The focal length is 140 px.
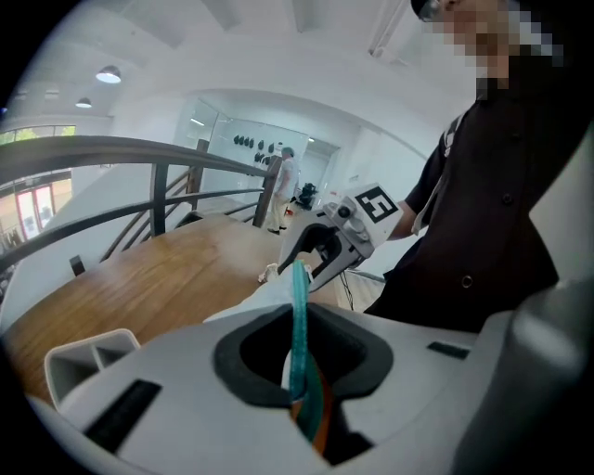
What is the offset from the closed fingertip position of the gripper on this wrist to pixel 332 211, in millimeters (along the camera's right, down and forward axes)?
(45, -89, 97)

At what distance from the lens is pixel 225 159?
73.7 centimetres

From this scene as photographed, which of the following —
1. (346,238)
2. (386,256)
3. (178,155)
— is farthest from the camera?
(386,256)

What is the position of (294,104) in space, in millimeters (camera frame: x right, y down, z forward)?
(-67, -2753, 2319)

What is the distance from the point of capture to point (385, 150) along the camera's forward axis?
1.524 meters

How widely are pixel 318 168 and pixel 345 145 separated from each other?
2.089 metres

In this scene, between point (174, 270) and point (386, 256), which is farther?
point (386, 256)

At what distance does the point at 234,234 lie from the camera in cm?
54.6

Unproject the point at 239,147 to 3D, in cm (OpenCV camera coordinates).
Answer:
(-165.3, -247.5, 345.7)

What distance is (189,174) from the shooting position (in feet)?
6.229

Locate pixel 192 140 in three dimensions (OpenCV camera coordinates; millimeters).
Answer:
(-2662, -2382, 2640)

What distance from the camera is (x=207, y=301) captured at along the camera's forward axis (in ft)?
0.806

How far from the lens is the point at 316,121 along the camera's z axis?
9.414 ft

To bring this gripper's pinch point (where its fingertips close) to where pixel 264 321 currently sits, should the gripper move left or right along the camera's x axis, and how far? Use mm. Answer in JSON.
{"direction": "left", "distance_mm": 28}

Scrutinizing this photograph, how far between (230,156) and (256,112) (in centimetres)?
142.2

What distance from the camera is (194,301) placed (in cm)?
23.2

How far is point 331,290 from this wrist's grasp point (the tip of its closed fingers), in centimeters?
34.7

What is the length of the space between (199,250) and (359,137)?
3661 millimetres

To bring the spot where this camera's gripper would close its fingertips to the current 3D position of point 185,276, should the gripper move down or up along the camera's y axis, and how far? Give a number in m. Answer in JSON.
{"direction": "down", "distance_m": 0.047}

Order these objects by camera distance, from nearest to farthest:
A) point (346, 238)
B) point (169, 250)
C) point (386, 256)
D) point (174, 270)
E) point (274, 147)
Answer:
point (346, 238)
point (174, 270)
point (169, 250)
point (386, 256)
point (274, 147)

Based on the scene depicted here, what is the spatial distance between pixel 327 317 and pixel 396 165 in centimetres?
220.6

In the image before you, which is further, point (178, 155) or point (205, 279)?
point (178, 155)

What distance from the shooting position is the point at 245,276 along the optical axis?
0.355 meters

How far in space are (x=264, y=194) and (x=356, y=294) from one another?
1.837 m

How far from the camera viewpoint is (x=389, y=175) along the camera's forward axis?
160.5cm

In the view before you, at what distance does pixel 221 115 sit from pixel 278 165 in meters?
3.137
